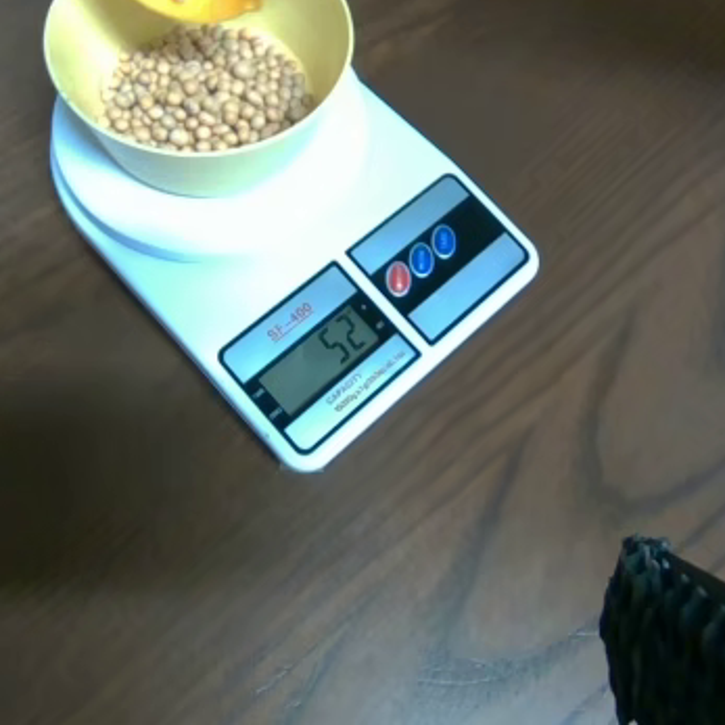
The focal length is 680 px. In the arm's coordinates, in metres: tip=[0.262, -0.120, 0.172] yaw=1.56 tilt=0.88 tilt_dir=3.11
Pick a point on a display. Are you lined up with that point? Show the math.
Display: pixel (337, 345)
Spot straight below the gripper: (274, 631)
Offset right in the image ≈ 0.024 m
Offset up in the image ≈ 0.109 m
Image right, in the arm's axes = (cos(yaw), sin(yaw)) = (cos(1.56), sin(1.56)) = (0.011, 1.000)
Image up, in the arm's axes = (-sin(yaw), cos(yaw)) = (-1.000, 0.011)
Move = offset right × image right + offset up × image up = 0.024 × (0.011, 1.000) + 0.109 × (-1.000, 0.011) = (-0.109, 0.025) m
Goal = tip + move = (0.262, -0.120) + (-0.109, 0.025) = (0.153, -0.095) m
Length of the move = √((-0.109)² + 0.025²) = 0.112 m
Lined up (within 0.02 m)? 0.112 ≥ 0.02, so no
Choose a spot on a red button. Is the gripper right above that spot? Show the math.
Red button: pixel (398, 272)
Spot straight below the gripper: (274, 631)
Offset right in the image ≈ 0.050 m
Offset up in the image ≈ 0.144 m
Image right, in the arm's axes = (cos(yaw), sin(yaw)) = (cos(1.56), sin(1.56)) = (0.011, 1.000)
Image up, in the arm's axes = (-sin(yaw), cos(yaw)) = (-1.000, 0.011)
Move = offset right × image right + offset up × image up = 0.050 × (0.011, 1.000) + 0.144 × (-1.000, 0.011) = (-0.143, 0.052) m
Goal = tip + move = (0.262, -0.120) + (-0.143, 0.052) = (0.119, -0.068) m
Length of the move = √((-0.143)² + 0.052²) = 0.152 m
Lined up (within 0.02 m)? 0.152 ≥ 0.02, so no
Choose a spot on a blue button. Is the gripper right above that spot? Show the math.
Blue button: pixel (443, 235)
Spot straight below the gripper: (274, 631)
Offset right in the image ≈ 0.072 m
Offset up in the image ≈ 0.163 m
Image right, in the arm's axes = (cos(yaw), sin(yaw)) = (cos(1.56), sin(1.56)) = (0.011, 1.000)
Image up, in the arm's axes = (-sin(yaw), cos(yaw)) = (-1.000, 0.011)
Move = offset right × image right + offset up × image up = 0.072 × (0.011, 1.000) + 0.163 × (-1.000, 0.011) = (-0.162, 0.074) m
Goal = tip + move = (0.262, -0.120) + (-0.162, 0.074) = (0.100, -0.046) m
Length of the move = √((-0.162)² + 0.074²) = 0.178 m
Lined up (within 0.02 m)? 0.178 ≥ 0.02, so no
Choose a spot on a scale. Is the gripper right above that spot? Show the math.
Scale: pixel (318, 278)
Spot straight below the gripper: (274, 631)
Offset right in the image ≈ 0.017 m
Offset up in the image ≈ 0.138 m
Image right, in the arm's axes = (cos(yaw), sin(yaw)) = (cos(1.56), sin(1.56)) = (0.011, 1.000)
Image up, in the arm's axes = (-sin(yaw), cos(yaw)) = (-1.000, 0.011)
Move = offset right × image right + offset up × image up = 0.017 × (0.011, 1.000) + 0.138 × (-1.000, 0.011) = (-0.138, 0.019) m
Goal = tip + move = (0.262, -0.120) + (-0.138, 0.019) = (0.124, -0.101) m
Length of the move = √((-0.138)² + 0.019²) = 0.139 m
Lined up (within 0.02 m)? 0.139 ≥ 0.02, so no
